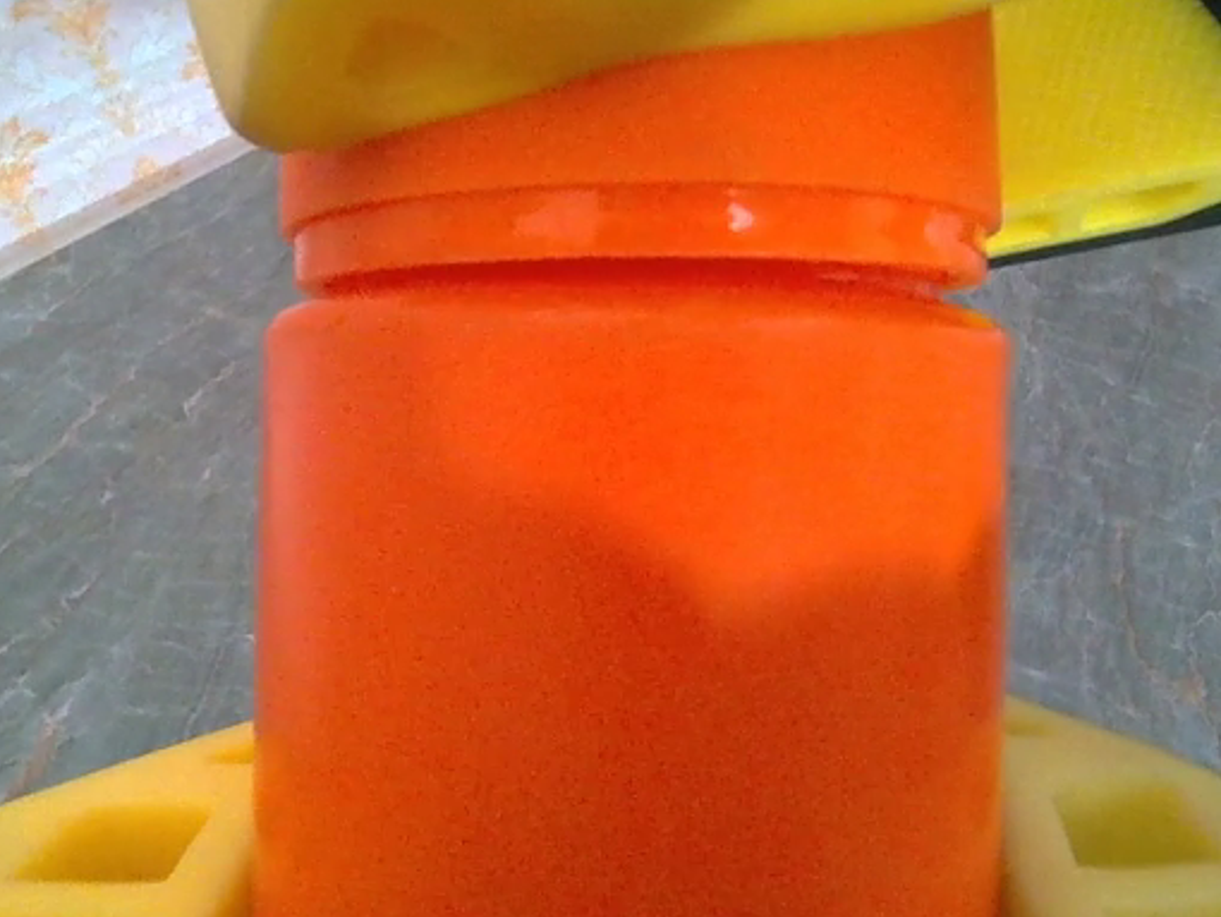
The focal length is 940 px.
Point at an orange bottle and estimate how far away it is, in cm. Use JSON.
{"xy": [633, 599], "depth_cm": 5.4}
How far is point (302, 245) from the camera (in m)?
0.067
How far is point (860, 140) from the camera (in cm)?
5.5
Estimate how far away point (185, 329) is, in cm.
44.1
